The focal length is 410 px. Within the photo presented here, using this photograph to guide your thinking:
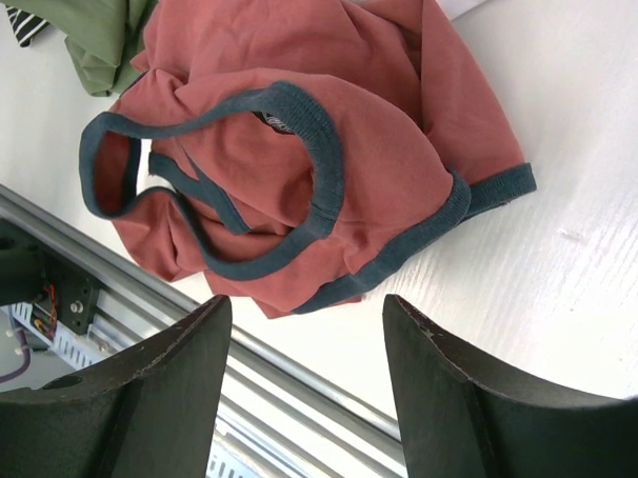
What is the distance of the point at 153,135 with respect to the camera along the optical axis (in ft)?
0.846

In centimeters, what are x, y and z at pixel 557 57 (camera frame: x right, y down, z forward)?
(14.3, -10.9, 24.7)

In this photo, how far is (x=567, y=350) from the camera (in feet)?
0.847

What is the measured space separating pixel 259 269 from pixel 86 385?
0.229m

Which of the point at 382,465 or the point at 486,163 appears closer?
the point at 486,163

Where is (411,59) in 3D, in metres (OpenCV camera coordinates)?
(0.052, -0.101, 0.232)

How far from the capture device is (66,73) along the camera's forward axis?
44.1 centimetres

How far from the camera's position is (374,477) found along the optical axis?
0.324 metres

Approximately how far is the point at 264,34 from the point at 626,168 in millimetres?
221

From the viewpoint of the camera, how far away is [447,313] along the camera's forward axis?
289mm

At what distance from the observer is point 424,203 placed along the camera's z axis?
0.197 m

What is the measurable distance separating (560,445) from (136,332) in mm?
445

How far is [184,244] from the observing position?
343 mm

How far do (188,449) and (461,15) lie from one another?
0.282 meters

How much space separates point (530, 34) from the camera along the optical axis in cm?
25.2

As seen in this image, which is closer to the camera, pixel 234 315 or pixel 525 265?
pixel 525 265

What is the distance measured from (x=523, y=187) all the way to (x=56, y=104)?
18.89 inches

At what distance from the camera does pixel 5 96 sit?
494mm

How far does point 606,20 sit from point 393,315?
229 millimetres

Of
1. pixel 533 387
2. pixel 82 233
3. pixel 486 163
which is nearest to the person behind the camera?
pixel 533 387

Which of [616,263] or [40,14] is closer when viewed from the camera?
[616,263]

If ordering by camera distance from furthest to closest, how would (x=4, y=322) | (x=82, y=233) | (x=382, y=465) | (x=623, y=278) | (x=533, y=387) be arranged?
(x=4, y=322)
(x=82, y=233)
(x=382, y=465)
(x=623, y=278)
(x=533, y=387)

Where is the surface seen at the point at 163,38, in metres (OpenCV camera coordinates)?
(-0.112, -0.144, 0.295)
